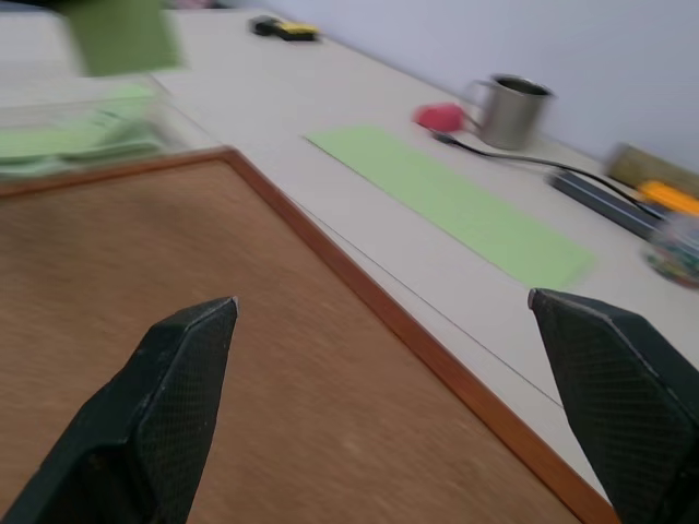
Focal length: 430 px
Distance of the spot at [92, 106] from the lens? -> 0.385 meters
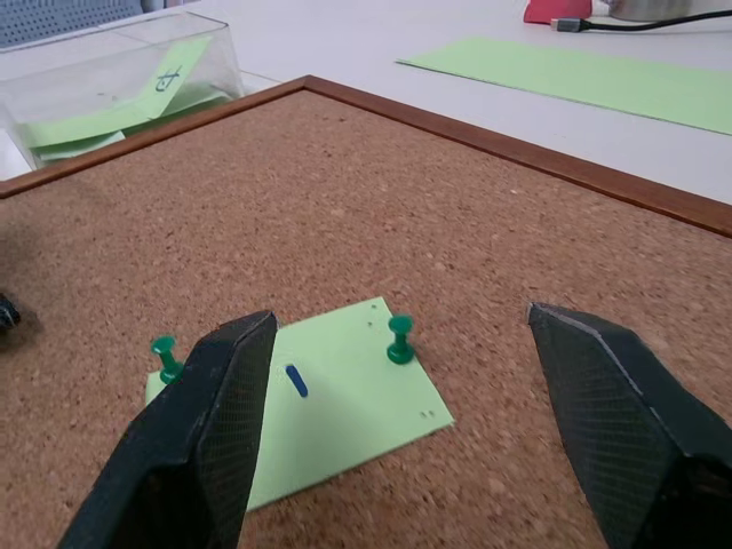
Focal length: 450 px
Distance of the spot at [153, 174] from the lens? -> 0.234 meters
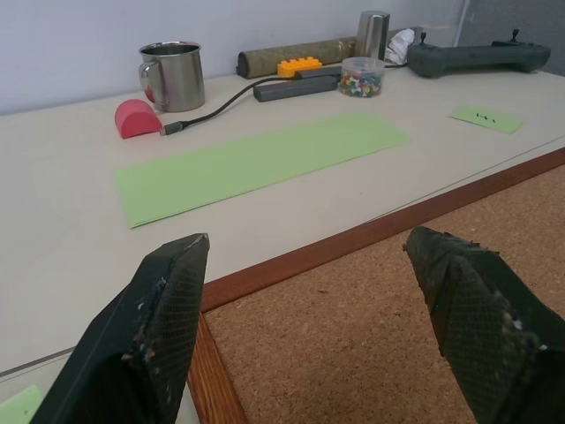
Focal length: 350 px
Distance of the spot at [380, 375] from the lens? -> 0.158 meters
